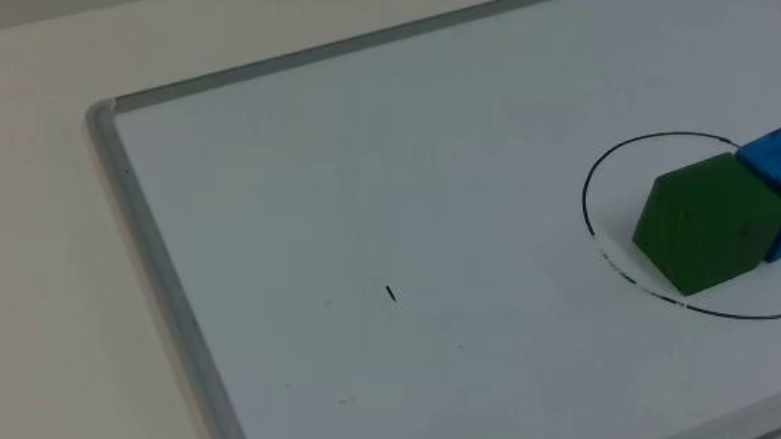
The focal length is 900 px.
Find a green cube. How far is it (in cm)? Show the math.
Location: (712, 219)
Opposite edges: (662, 176), (753, 267)
Size in pixels = √((753 - 662)² + (267 - 176)²) = 129 px
Physical size ≈ 7.4 cm
Depth = focal length · physical size / size in pixels = 900 · 7.4 / 129 = 51.6 cm
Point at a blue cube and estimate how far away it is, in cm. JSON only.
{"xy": [758, 160], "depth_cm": 49.4}
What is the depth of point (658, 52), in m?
0.647
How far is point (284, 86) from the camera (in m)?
0.630
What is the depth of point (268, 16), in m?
0.694
